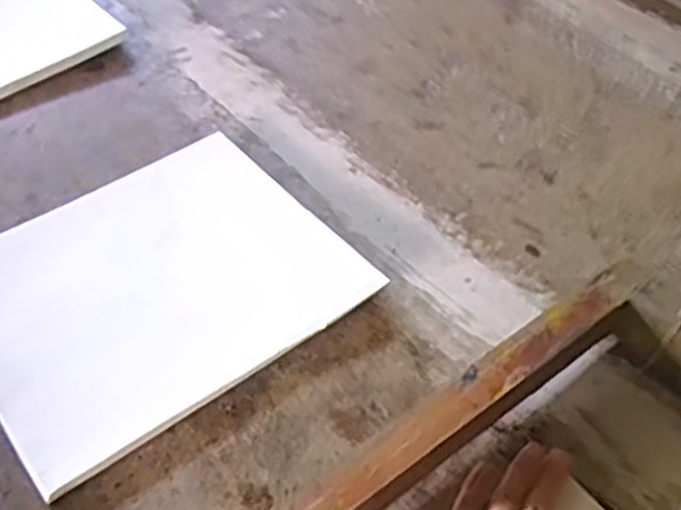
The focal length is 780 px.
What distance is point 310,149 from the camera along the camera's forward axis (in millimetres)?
688

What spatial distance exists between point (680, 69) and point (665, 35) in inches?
2.42

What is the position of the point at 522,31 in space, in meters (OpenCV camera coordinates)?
(0.188, -0.233, 0.812)

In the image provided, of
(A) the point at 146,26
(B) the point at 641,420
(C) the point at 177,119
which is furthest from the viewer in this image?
(A) the point at 146,26

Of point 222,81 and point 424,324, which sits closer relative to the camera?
point 424,324

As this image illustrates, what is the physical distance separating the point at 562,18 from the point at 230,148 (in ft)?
1.299

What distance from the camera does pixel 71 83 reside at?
0.731 m

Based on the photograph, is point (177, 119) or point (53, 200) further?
point (177, 119)

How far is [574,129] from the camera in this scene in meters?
0.709

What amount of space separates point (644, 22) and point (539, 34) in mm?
117

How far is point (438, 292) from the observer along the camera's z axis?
589 millimetres

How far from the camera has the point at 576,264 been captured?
612 mm

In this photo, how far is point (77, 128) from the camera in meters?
0.690

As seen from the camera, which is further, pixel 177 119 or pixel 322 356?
pixel 177 119

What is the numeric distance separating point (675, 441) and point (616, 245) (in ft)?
0.527

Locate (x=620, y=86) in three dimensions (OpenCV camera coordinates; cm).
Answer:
(26.5, -16.1, 75.3)

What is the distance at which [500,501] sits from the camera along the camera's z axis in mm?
469

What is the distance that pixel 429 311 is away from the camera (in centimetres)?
57.9

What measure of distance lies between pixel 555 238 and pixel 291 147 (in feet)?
0.776

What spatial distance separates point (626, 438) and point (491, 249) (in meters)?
0.167

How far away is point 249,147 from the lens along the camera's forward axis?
686mm

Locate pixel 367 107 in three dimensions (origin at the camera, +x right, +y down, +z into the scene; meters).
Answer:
(0.025, -0.138, 0.724)

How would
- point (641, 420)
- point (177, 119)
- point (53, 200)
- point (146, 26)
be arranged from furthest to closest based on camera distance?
1. point (146, 26)
2. point (177, 119)
3. point (53, 200)
4. point (641, 420)
